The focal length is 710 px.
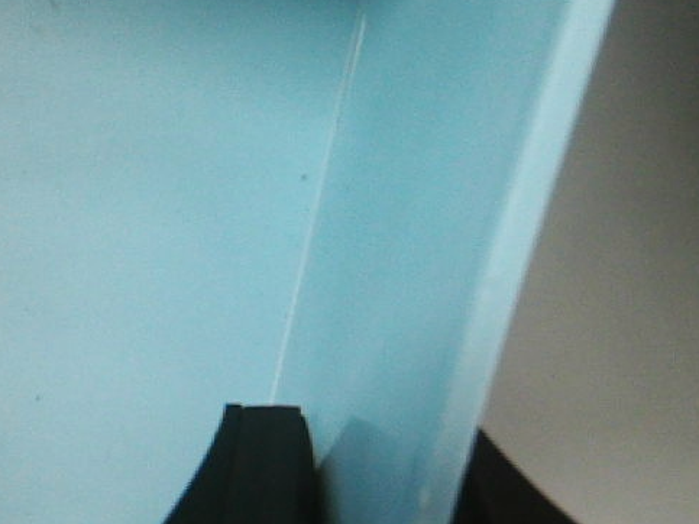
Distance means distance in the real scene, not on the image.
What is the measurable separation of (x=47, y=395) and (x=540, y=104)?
0.135 meters

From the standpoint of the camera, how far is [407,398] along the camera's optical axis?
84 millimetres

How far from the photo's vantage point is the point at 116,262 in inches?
6.23

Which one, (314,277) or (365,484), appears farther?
(314,277)

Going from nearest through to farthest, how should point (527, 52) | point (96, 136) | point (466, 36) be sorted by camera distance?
1. point (527, 52)
2. point (466, 36)
3. point (96, 136)

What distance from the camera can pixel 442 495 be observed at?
7.3cm

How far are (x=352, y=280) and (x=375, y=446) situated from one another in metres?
0.042

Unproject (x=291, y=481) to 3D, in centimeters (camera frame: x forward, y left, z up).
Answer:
(8.9, 0.7, -2.7)

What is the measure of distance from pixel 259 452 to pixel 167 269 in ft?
0.250

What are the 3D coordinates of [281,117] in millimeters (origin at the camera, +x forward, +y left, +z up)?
(159, 15, 32)

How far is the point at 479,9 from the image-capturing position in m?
0.092

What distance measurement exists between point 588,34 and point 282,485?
0.061m

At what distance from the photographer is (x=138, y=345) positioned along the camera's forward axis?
0.164 metres

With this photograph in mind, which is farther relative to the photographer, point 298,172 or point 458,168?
point 298,172

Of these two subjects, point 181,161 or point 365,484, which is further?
point 181,161

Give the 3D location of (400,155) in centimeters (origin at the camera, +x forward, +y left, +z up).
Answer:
(11.2, -0.8, 1.7)

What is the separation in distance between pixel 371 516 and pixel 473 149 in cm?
4.4

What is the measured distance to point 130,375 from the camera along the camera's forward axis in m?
0.166

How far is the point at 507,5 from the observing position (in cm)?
8.3

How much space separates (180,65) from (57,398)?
0.080 metres

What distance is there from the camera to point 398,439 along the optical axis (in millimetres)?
82

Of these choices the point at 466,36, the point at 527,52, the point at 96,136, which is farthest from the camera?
the point at 96,136

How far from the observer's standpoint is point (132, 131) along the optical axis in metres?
0.153
